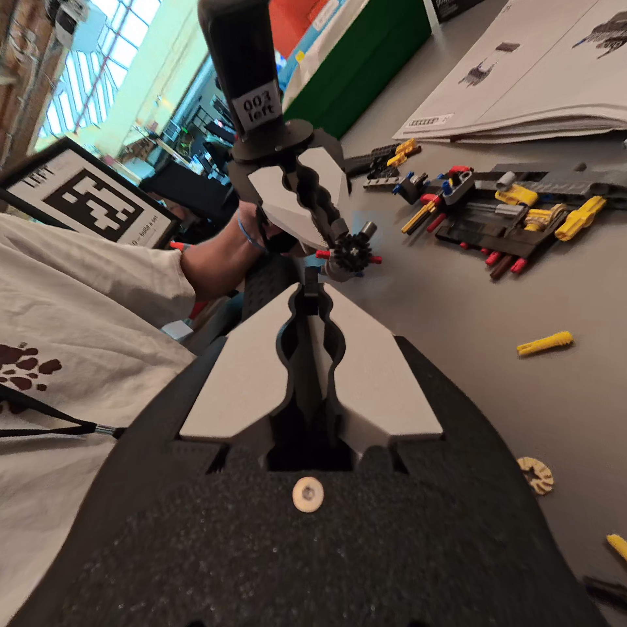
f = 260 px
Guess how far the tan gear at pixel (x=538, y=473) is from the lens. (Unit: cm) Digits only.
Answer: 10.4
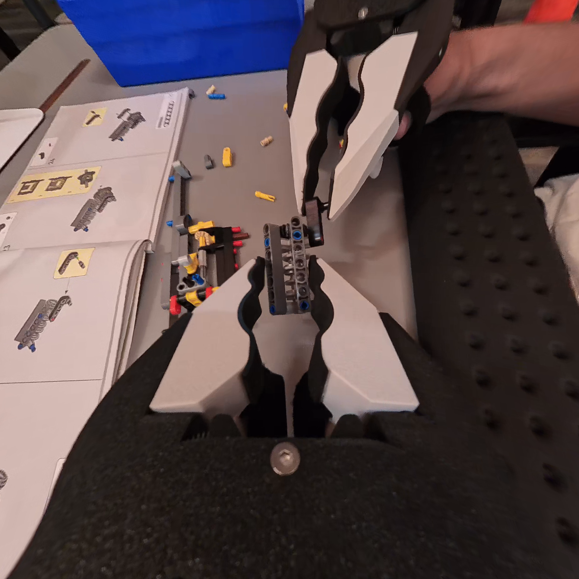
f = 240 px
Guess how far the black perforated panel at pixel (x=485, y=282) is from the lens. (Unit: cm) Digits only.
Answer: 16.8
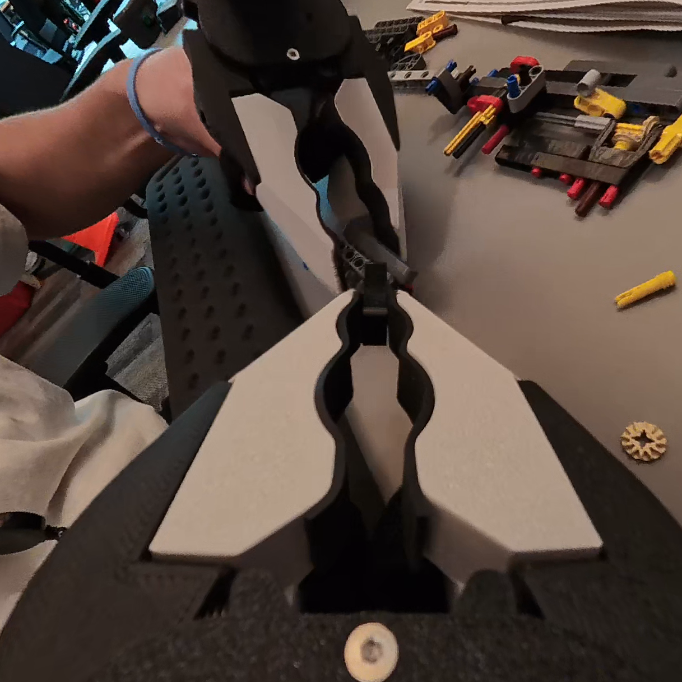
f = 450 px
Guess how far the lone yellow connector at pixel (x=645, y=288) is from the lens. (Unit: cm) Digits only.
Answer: 15.8
